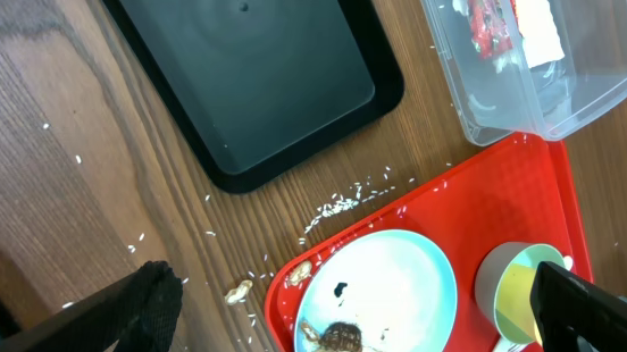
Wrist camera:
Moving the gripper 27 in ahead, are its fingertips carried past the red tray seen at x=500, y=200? yes
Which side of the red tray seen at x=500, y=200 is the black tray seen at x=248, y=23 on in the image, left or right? left
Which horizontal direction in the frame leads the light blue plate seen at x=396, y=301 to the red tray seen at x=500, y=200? right
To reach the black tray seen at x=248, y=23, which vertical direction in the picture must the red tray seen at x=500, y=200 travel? up
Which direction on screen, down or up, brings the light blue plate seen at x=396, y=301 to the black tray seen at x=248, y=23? up
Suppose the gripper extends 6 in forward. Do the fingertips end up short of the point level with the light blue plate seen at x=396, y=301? yes
